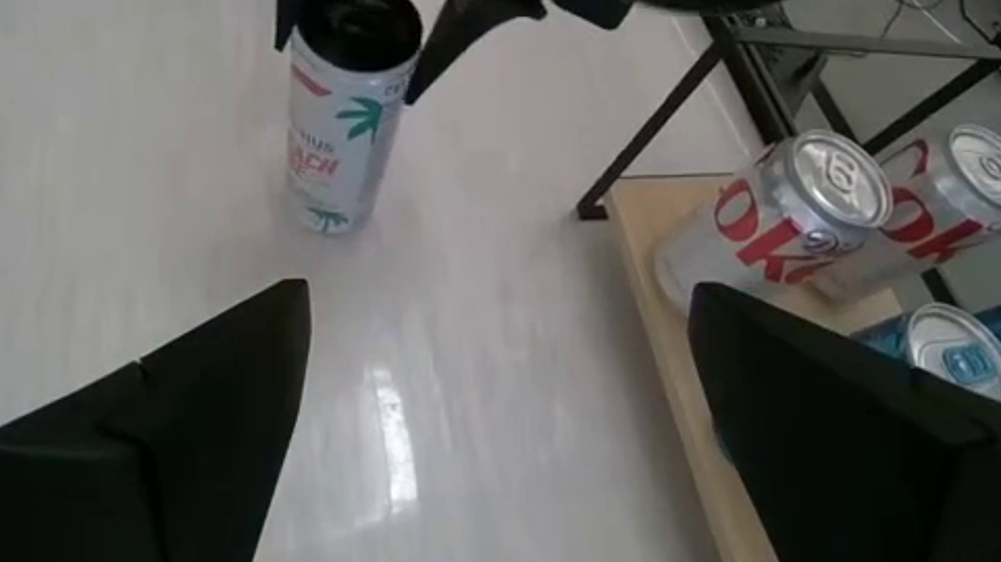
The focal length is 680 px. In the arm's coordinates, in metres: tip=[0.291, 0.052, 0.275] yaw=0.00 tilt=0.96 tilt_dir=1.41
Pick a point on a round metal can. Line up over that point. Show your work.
Round metal can: pixel (962, 177)
Going straight down, the gripper lands at: (334, 533)
Offset right in the picture ~ 0.298 m
Offset up in the picture ~ 0.157 m
Picture right, in the arm's axes = (cos(yaw), sin(yaw)) = (cos(0.00), sin(0.00)) = (1.000, 0.000)
Picture up, in the arm's axes = (-sin(yaw), cos(yaw)) = (0.000, 1.000)
Move = offset right * picture right + offset up * picture up = 0.298 * (1.000, 0.000) + 0.157 * (0.000, 1.000) = (0.298, 0.157) m
Target = tip + move = (0.291, 0.052) + (0.298, 0.157) = (0.589, 0.209) m
Distance to move = sqrt(0.298**2 + 0.157**2) = 0.337 m
Already lined up (within 0.02 m)? 0.337 >= 0.02, so no
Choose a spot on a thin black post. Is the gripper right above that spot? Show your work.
Thin black post: pixel (592, 211)
Going straight down, the gripper lands at: (334, 533)
Offset right in the picture ~ 0.164 m
Offset up in the picture ~ 0.213 m
Picture right, in the arm's axes = (cos(yaw), sin(yaw)) = (cos(0.00), sin(0.00)) = (1.000, 0.000)
Picture up, in the arm's axes = (-sin(yaw), cos(yaw)) = (0.000, 1.000)
Move = offset right * picture right + offset up * picture up = 0.164 * (1.000, 0.000) + 0.213 * (0.000, 1.000) = (0.164, 0.213) m
Target = tip + move = (0.291, 0.052) + (0.164, 0.213) = (0.455, 0.265) m
Distance to move = sqrt(0.164**2 + 0.213**2) = 0.269 m
Lined up (within 0.02 m)? 0.269 >= 0.02, so no
